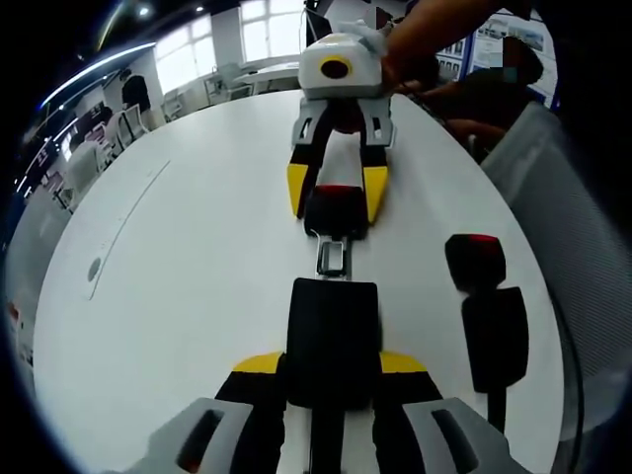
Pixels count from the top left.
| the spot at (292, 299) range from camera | 108 mm |
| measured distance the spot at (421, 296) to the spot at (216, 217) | 205 mm |
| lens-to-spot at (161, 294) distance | 145 mm |
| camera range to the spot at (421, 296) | 143 mm |
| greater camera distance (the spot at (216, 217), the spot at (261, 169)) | the spot at (261, 169) |
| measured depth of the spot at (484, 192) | 219 mm |
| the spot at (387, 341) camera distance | 127 mm |
